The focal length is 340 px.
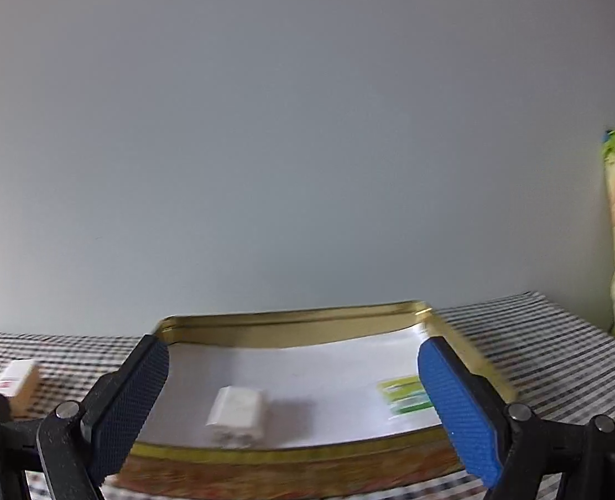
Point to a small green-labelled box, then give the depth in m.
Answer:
(405, 395), 0.217 m

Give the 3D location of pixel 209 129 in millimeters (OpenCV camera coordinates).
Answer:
(-102, -126, 328)

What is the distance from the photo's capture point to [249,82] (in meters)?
0.324

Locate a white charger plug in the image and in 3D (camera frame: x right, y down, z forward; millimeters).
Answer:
(236, 415), at (-47, 111, 207)

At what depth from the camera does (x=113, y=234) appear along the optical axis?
0.332m

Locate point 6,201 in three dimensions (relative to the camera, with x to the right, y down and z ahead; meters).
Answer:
(-0.378, -0.059, 0.299)

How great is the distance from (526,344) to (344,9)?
0.425 meters

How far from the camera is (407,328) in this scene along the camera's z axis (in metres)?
0.322

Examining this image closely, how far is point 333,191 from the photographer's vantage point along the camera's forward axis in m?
0.362

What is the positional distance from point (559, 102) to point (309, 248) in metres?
0.461

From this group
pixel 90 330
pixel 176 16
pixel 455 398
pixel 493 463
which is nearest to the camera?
pixel 493 463

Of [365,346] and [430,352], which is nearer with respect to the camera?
[430,352]

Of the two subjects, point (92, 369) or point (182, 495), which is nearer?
point (182, 495)

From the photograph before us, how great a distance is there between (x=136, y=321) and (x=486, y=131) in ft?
1.617

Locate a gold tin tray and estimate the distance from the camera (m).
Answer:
(288,320), 0.318 m

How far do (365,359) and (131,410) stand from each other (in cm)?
25.6

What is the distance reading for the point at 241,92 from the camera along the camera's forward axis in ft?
1.067

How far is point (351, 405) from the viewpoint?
9.46 inches

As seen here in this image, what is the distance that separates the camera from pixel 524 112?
0.384 metres

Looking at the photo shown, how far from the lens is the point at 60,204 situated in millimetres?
315
